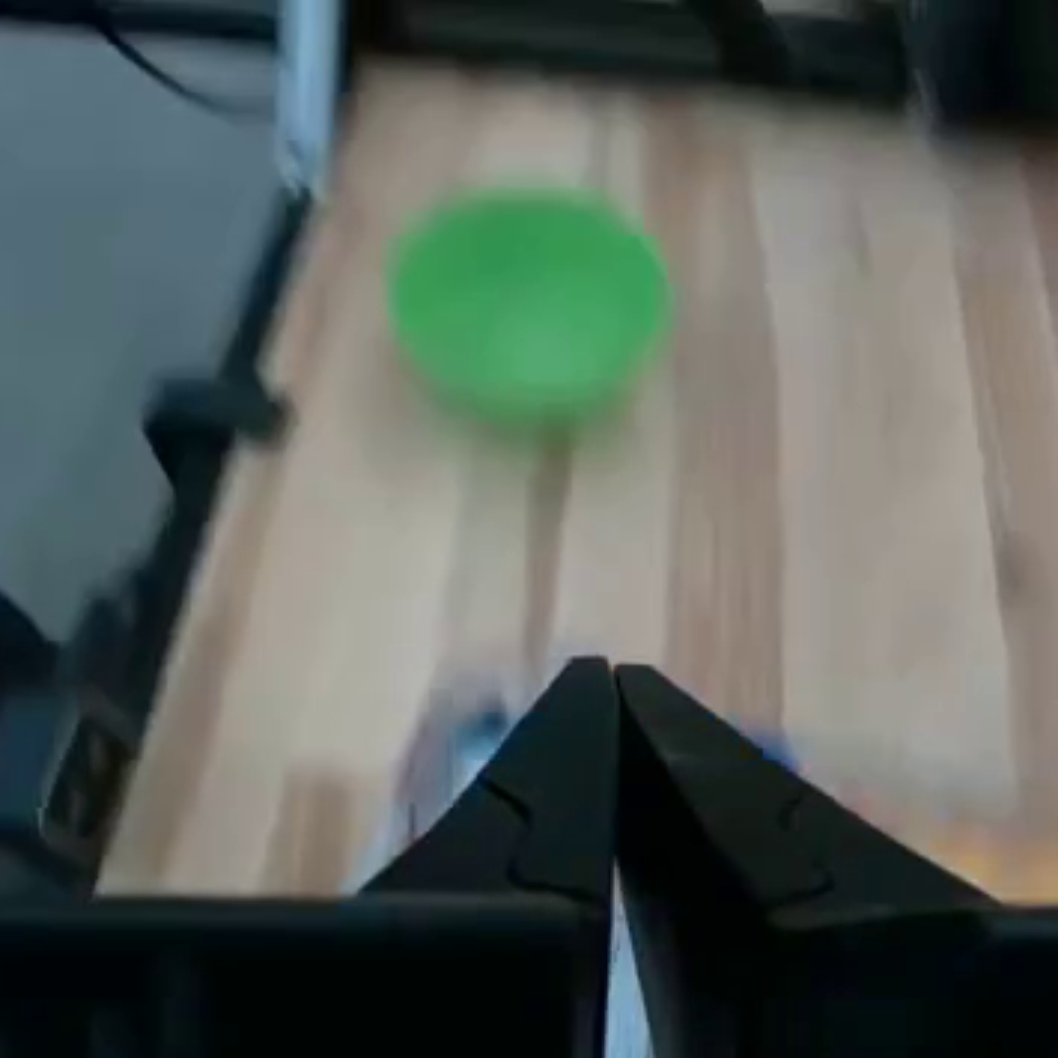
Planning a pinch grasp on the bowl: how wide is it, in m?
Answer:
approx. 0.117 m
Find the depth of the bowl. Give it in m.
Answer:
approx. 0.452 m
